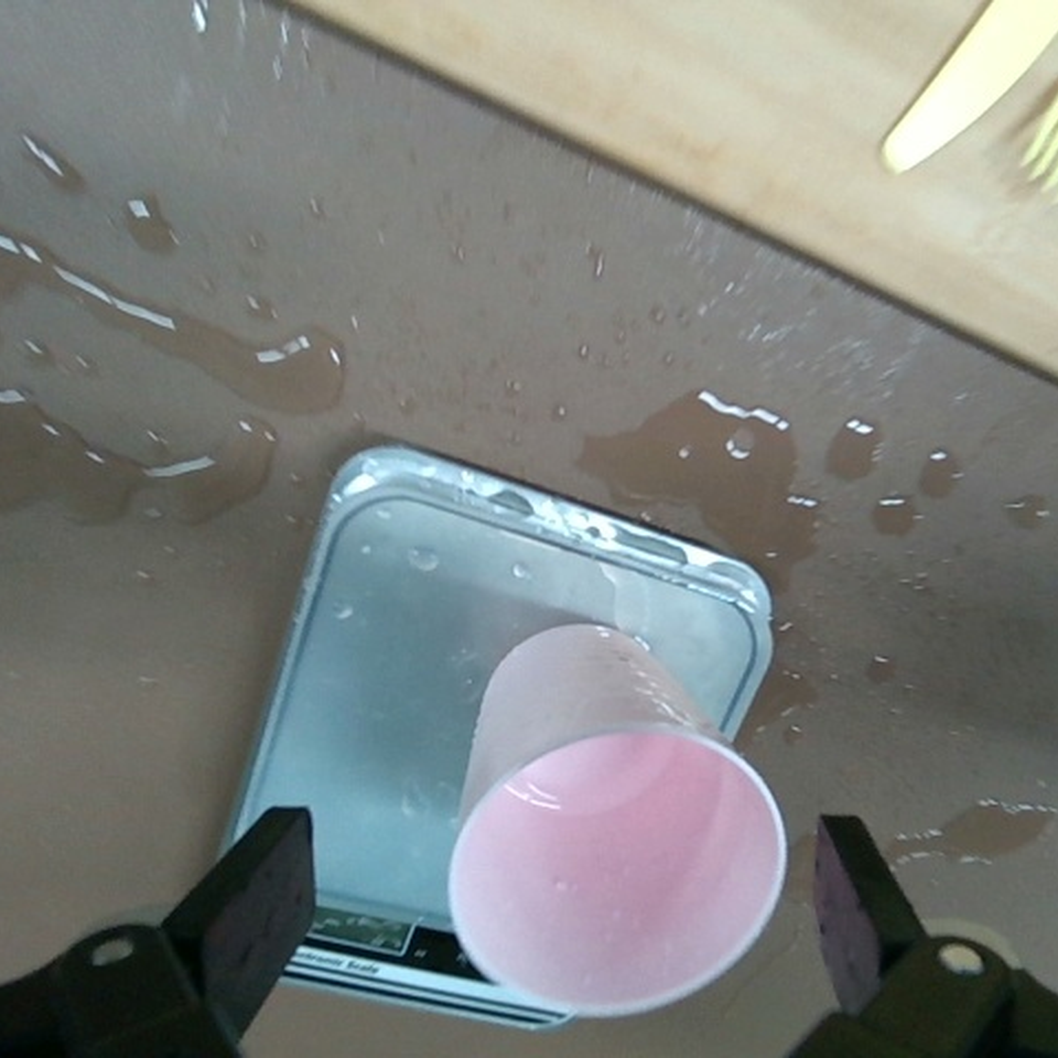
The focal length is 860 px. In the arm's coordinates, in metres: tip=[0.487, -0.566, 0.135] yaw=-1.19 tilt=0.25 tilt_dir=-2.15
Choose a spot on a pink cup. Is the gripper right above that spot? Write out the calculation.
Pink cup: at (620, 843)
Where the gripper would land: (540, 669)
Gap right in the image ≈ 0.019 m
Gap up in the image ≈ -0.046 m
Image right, in the arm's axes = (cos(yaw), sin(yaw)) = (cos(-1.19), sin(-1.19)) = (0.372, -0.928)
Image up, in the arm's axes = (-sin(yaw), cos(yaw)) = (0.928, 0.372)
Move = gap right * image right + gap up * image up = 0.019 * (0.372, -0.928) + (-0.046) * (0.928, 0.372) = (-0.036, -0.035) m
Goal = tip + move = (0.487, -0.566) + (-0.036, -0.035) = (0.451, -0.601) m
Length of the move = sqrt((-0.036)^2 + (-0.035)^2) = 0.050 m
Lined up (within 0.02 m)? 0.050 >= 0.02, so no
